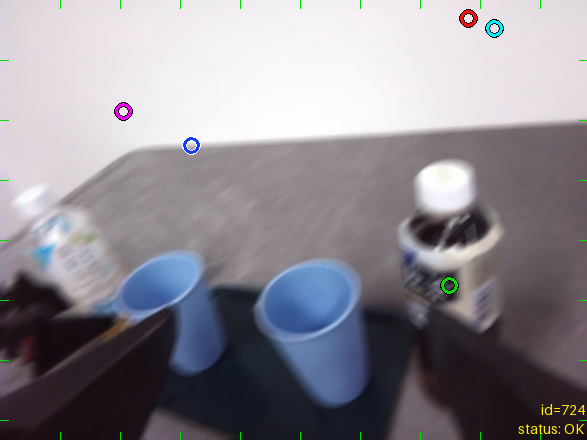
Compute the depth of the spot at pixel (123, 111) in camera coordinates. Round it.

~0.96 meters

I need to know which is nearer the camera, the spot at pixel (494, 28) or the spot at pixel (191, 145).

The spot at pixel (494, 28)

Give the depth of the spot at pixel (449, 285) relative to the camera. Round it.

~0.25 meters

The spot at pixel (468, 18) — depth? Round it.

~0.60 meters

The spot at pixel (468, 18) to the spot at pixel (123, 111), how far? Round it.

~0.75 meters

